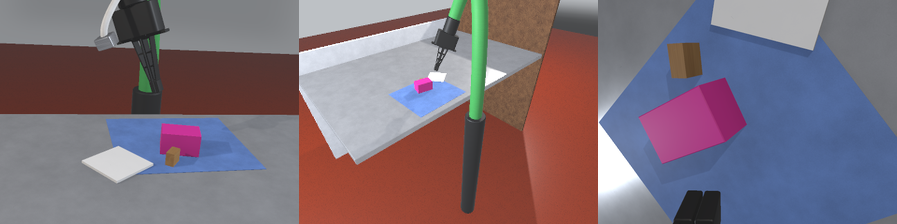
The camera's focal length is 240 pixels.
What's the depth to the surface at (809, 194)? No need to be exact.
=> 24 centimetres.
At what distance from the camera does the surface at (760, 222) appear? No need to be exact.
=> 27 centimetres.
Kindly provide the distance between the box at (694, 121) and the block at (684, 60). No need to be exact.
=> 6 centimetres.
Which sits in front relative to the camera, the block at (684, 60) or the surface at (860, 6)?
=> The surface at (860, 6).
